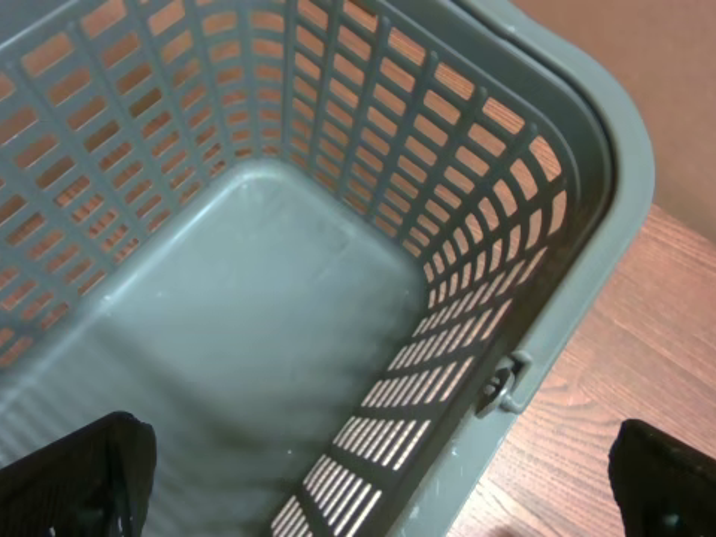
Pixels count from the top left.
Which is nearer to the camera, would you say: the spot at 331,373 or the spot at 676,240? The spot at 331,373
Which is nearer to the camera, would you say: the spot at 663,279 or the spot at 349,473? The spot at 349,473
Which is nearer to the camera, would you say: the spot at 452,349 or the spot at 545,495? The spot at 452,349
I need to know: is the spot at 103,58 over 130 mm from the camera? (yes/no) Yes
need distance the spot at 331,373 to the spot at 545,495 227 mm
